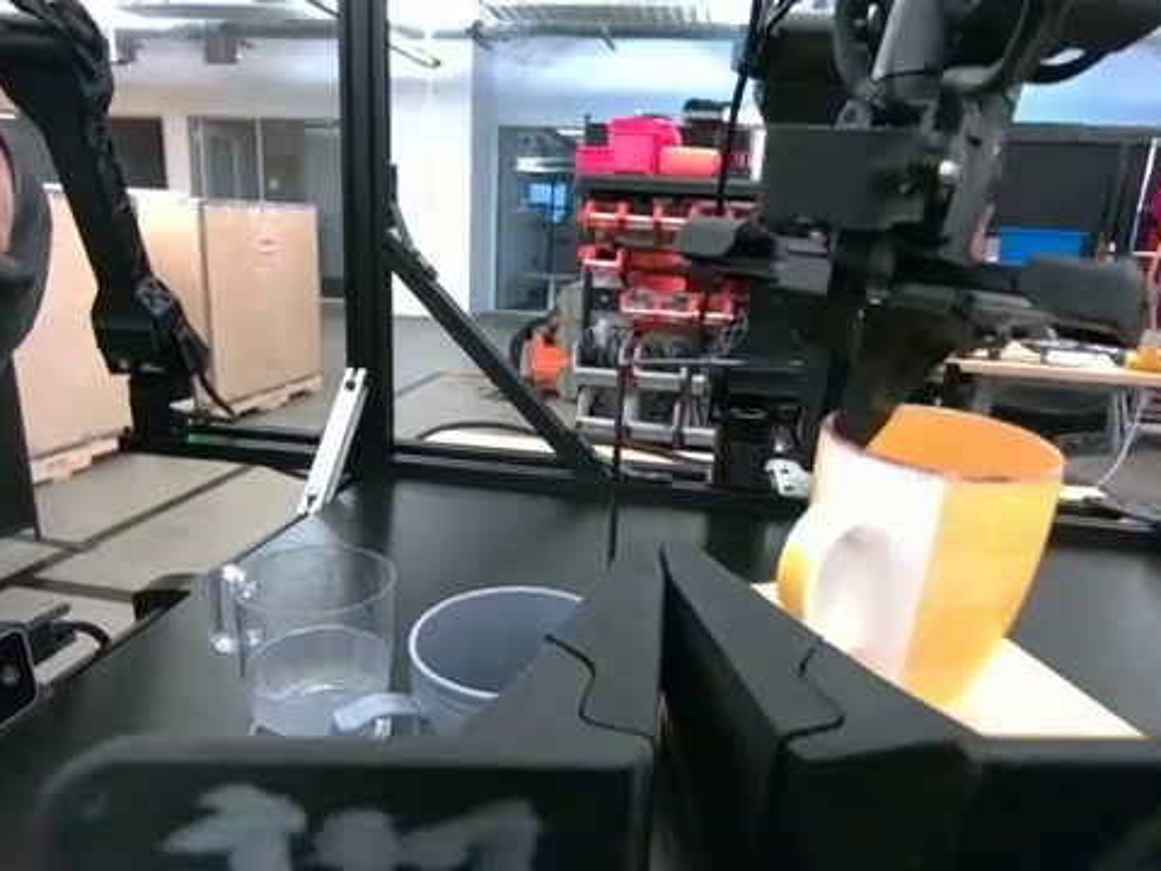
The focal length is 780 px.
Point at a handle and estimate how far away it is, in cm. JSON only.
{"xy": [390, 705], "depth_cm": 28.0}
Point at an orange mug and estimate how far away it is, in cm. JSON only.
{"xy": [910, 555], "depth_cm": 28.0}
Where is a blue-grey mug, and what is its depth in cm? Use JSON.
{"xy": [475, 639], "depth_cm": 34.5}
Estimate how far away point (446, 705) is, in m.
0.276
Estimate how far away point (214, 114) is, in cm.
444.4
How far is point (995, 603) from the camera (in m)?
0.284
